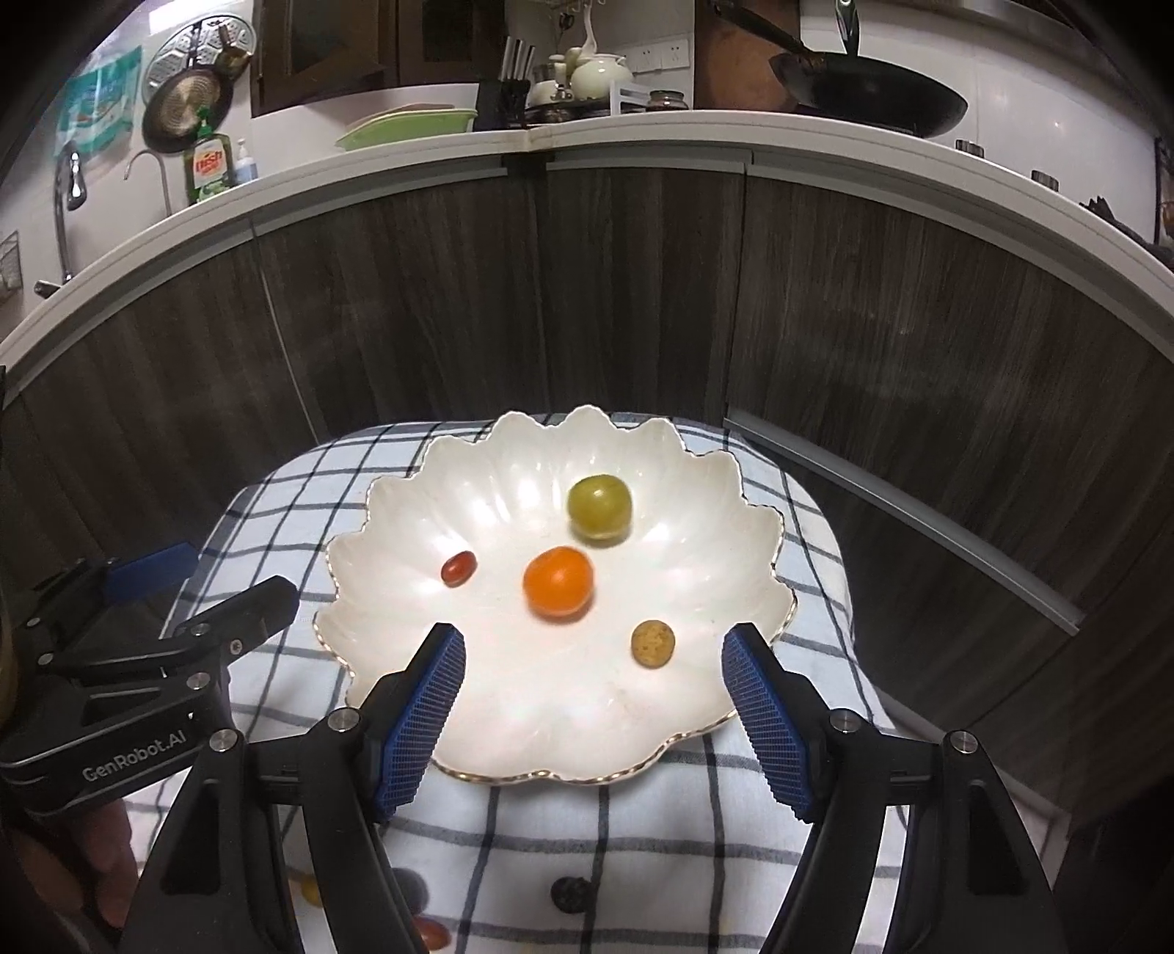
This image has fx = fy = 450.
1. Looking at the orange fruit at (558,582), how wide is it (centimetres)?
4.4
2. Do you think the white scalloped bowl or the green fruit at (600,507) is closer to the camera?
white scalloped bowl
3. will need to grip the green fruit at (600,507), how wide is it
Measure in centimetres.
4.6
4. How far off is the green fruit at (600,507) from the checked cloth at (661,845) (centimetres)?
21.8
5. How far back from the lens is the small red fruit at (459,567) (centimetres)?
30.8
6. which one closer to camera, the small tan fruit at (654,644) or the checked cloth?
checked cloth
